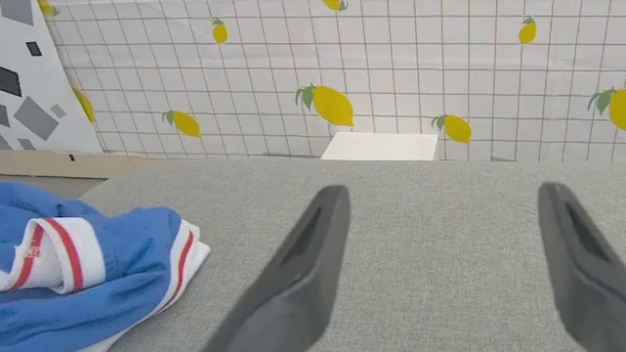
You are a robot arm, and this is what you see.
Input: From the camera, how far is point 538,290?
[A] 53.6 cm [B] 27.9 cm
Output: B
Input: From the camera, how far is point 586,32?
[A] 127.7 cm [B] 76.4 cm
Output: B
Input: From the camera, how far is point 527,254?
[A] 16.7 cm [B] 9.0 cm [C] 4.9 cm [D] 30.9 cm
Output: D
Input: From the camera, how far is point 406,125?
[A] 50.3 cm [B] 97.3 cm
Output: B
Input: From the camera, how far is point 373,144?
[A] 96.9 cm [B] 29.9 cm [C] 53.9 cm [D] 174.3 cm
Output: A
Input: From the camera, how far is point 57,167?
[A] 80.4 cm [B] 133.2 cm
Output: B
